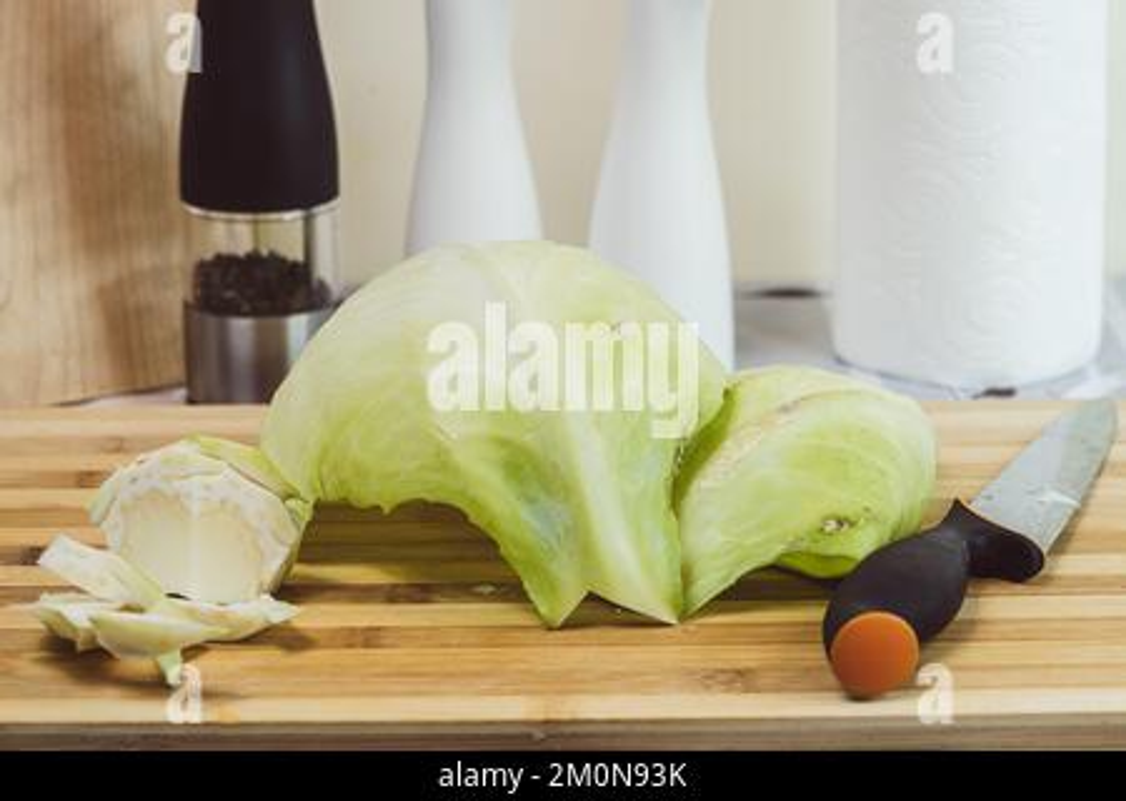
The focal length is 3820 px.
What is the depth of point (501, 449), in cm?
130.2
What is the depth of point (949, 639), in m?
1.266
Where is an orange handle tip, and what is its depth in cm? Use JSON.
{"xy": [874, 654], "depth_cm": 120.5}
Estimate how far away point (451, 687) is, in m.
1.235
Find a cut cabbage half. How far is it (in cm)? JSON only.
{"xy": [499, 439], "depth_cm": 130.1}
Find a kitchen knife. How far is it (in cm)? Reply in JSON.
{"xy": [964, 554], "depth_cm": 127.8}
